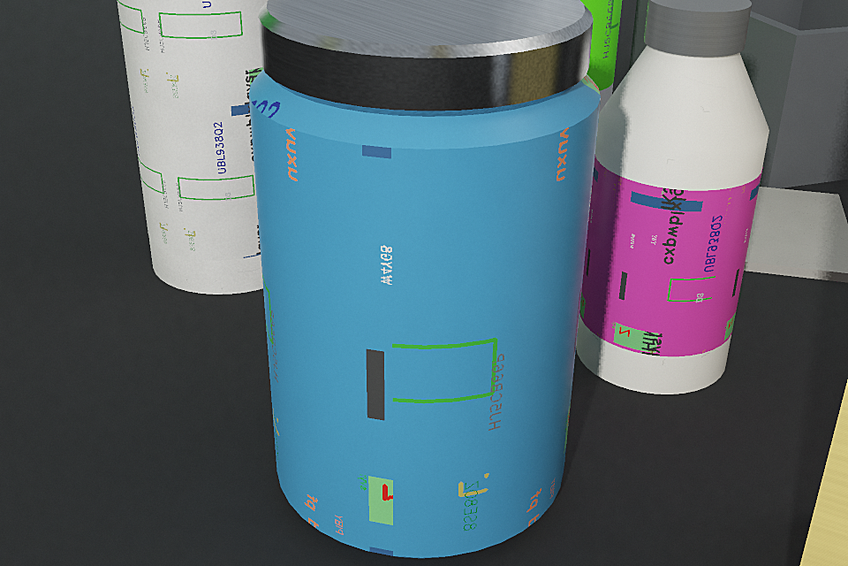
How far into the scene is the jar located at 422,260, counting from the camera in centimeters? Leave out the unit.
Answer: 21.8
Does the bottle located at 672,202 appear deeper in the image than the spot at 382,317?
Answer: Yes
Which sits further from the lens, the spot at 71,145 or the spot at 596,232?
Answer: spot at 71,145
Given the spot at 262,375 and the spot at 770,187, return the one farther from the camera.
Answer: spot at 770,187
